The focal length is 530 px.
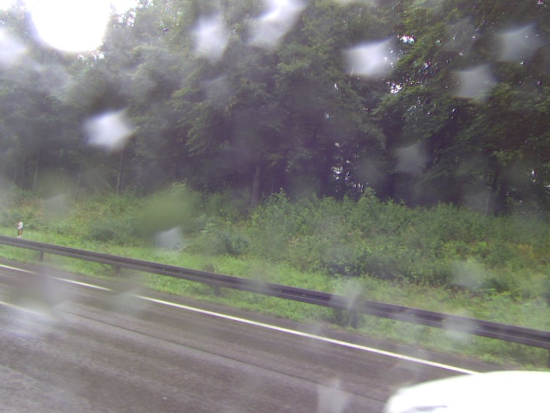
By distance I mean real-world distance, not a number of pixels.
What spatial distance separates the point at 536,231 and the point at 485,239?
212cm

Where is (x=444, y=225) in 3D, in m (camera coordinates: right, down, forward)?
(5.46, 0.59, 16.84)

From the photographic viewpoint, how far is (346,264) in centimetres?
1505

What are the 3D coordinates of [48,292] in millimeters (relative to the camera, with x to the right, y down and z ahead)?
(-4742, 1744, 11420)

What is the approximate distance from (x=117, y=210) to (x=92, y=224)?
2.08m

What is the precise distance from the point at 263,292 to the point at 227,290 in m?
1.47

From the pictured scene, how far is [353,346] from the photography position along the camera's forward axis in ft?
30.8

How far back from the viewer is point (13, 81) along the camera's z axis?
103 feet

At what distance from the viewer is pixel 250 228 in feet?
66.2

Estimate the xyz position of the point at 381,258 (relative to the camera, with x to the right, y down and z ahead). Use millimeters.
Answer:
(2959, 1382, 14607)

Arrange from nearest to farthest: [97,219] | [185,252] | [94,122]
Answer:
1. [185,252]
2. [97,219]
3. [94,122]

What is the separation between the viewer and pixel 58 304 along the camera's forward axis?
9.88m

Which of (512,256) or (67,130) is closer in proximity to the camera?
(512,256)

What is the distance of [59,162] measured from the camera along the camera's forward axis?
4286 cm

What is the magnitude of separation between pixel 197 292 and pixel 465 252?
7.81m

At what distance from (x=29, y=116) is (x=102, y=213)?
8.62m

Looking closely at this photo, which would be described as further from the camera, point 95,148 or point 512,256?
point 95,148

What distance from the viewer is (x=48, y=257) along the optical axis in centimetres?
1979

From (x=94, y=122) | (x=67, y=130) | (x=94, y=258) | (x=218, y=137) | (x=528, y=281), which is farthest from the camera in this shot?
(x=67, y=130)

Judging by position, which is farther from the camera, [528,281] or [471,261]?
[471,261]

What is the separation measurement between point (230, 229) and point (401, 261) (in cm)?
712

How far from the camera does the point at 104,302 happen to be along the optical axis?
10.8 m

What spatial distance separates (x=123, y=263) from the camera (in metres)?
15.9
